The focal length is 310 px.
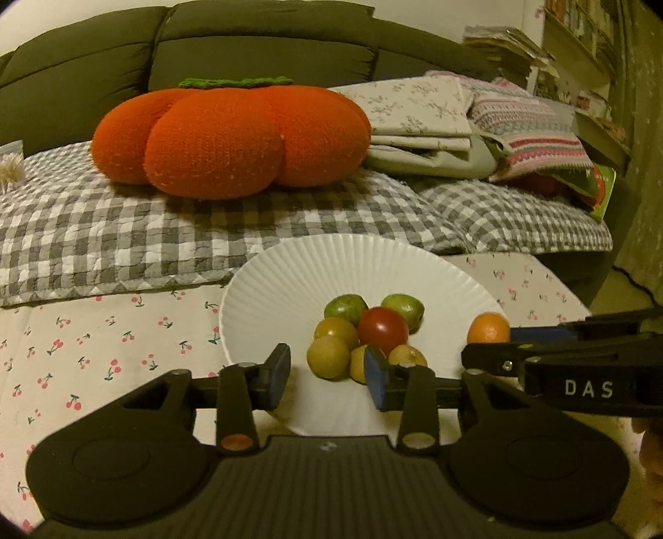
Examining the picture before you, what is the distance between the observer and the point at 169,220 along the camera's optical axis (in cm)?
26.0

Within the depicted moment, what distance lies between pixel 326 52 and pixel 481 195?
1.785 ft

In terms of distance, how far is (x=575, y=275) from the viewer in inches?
21.67

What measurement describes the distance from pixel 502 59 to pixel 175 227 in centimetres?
121.3

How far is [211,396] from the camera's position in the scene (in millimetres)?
93

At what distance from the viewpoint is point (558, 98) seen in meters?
1.084

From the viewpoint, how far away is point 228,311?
0.190 m

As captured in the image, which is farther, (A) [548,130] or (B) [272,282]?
(A) [548,130]

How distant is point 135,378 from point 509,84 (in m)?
0.973

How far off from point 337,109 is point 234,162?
0.430 feet

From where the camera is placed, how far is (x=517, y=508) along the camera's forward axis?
35 mm

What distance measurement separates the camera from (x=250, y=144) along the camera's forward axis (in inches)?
9.44

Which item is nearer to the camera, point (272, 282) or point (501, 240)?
point (272, 282)

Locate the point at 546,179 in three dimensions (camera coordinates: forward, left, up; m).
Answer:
(0.536, -0.488, 0.222)

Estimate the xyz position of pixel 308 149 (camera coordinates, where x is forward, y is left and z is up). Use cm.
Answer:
(27.0, 1.9, 12.1)

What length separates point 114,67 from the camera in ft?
1.604

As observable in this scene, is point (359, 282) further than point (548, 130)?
No
